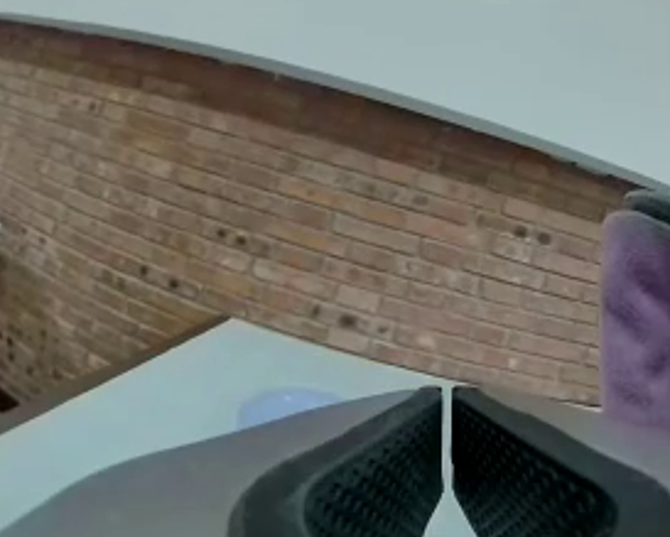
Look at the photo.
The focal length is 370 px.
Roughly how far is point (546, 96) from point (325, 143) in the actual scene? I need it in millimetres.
594 millimeters
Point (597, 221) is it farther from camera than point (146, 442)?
yes
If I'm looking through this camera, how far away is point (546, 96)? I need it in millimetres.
730 millimeters
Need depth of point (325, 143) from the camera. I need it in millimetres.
971 millimeters
